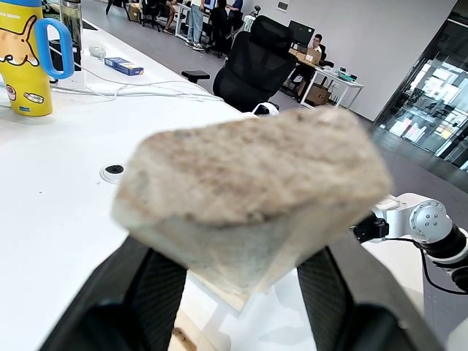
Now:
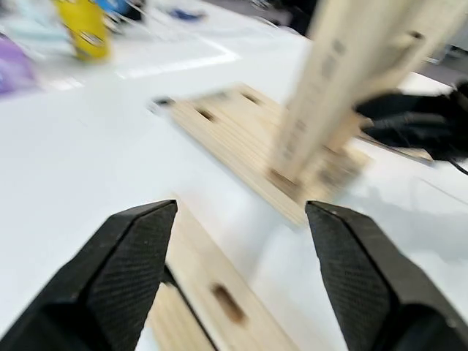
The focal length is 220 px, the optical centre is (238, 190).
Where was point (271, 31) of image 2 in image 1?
[200, 91]
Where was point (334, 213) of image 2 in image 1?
on the gripper
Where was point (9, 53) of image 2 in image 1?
out of view
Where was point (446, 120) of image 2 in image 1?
hidden
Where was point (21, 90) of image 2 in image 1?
out of view
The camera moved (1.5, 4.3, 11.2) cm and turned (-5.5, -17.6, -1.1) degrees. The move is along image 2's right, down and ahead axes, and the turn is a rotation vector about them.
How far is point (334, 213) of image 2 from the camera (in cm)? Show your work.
Match in image 1: it moves with the camera, so can't triangulate
Estimated depth ≈ 7.6 cm
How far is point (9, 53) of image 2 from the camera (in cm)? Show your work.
Match in image 1: out of view, so can't triangulate
Estimated depth ≈ 29.3 cm
